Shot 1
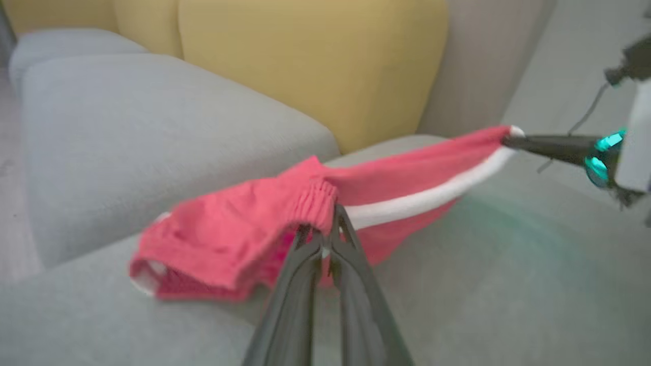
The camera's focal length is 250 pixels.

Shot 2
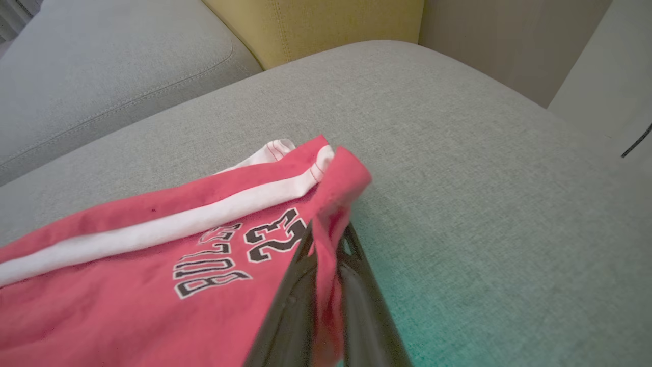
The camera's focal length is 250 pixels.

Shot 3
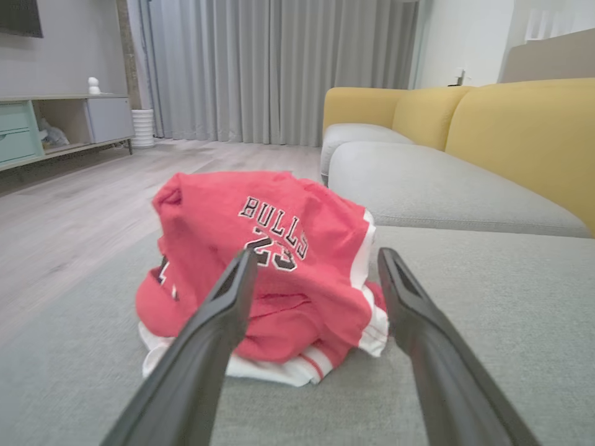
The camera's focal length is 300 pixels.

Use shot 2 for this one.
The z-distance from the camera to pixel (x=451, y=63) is twenty-six centimetres.
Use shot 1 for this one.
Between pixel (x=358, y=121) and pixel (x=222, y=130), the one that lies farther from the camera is pixel (x=358, y=121).
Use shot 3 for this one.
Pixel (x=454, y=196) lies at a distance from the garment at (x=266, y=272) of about sixty-five centimetres.
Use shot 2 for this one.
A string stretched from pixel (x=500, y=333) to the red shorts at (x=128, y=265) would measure nineteen centimetres.
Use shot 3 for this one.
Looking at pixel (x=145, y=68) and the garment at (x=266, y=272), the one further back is pixel (x=145, y=68).
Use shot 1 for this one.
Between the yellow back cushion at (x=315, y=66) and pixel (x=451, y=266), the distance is fifty-nine centimetres.
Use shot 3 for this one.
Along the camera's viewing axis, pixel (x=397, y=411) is nineteen centimetres out.
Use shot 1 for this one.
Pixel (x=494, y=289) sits twenty-two centimetres from the camera.
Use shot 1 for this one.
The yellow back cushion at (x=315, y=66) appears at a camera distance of sixty-four centimetres.
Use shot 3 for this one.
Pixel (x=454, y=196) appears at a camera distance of seventy centimetres.
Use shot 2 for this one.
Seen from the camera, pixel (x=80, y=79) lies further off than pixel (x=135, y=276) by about twenty-five centimetres.
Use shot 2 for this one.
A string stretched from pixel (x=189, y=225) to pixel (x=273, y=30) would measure thirty-seven centimetres.
